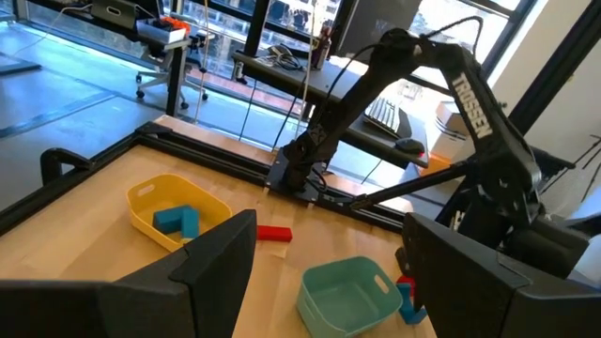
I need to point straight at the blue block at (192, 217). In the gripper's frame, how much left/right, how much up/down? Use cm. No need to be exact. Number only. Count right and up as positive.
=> -19, -18
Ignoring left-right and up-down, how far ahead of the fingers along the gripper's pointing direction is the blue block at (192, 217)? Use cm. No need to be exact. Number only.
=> 34
